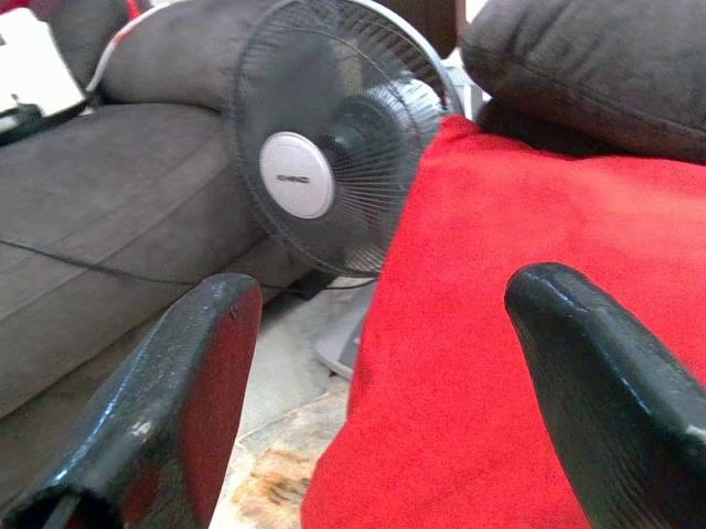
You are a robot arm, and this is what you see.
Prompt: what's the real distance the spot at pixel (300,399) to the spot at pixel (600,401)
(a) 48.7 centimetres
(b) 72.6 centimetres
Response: b

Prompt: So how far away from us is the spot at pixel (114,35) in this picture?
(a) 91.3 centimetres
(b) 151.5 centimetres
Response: a

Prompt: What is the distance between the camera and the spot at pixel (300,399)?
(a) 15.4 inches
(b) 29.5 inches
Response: b

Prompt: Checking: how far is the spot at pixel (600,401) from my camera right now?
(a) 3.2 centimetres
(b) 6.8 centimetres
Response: b

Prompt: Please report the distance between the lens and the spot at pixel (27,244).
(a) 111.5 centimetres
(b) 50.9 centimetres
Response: b

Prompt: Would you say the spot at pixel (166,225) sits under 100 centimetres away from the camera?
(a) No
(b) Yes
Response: b

